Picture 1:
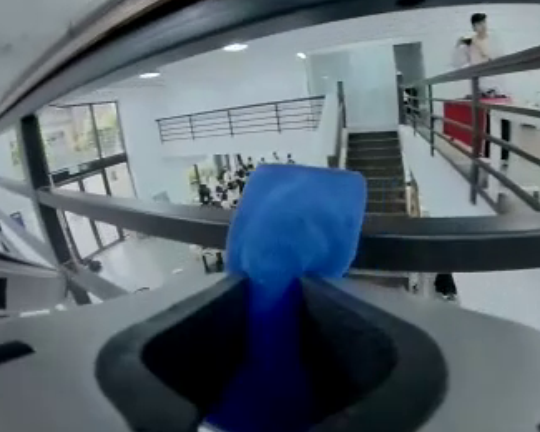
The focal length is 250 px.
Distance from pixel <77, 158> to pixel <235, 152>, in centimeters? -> 466
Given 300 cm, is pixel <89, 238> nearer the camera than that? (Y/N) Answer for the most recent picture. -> N
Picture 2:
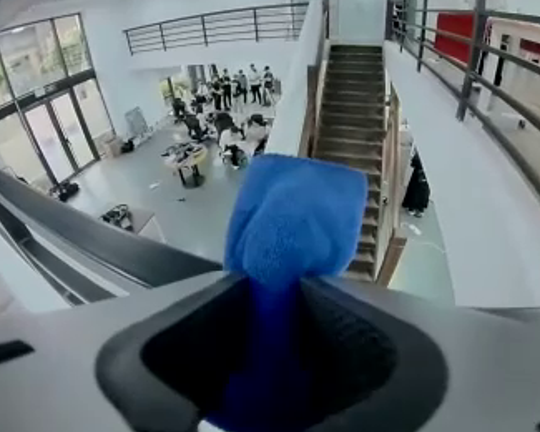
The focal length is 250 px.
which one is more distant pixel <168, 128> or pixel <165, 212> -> pixel <168, 128>
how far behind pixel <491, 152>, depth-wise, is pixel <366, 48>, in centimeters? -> 338
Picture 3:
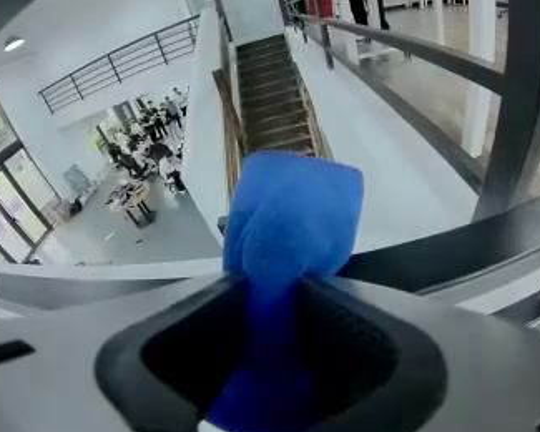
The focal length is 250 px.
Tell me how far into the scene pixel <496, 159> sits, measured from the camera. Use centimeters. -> 28
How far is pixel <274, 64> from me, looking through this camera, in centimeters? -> 451
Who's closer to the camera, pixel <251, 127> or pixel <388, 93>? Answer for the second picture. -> pixel <388, 93>
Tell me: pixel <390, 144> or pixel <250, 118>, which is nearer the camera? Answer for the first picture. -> pixel <390, 144>
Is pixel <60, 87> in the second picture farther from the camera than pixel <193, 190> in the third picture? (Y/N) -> Y
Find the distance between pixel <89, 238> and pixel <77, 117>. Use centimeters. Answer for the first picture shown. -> 354
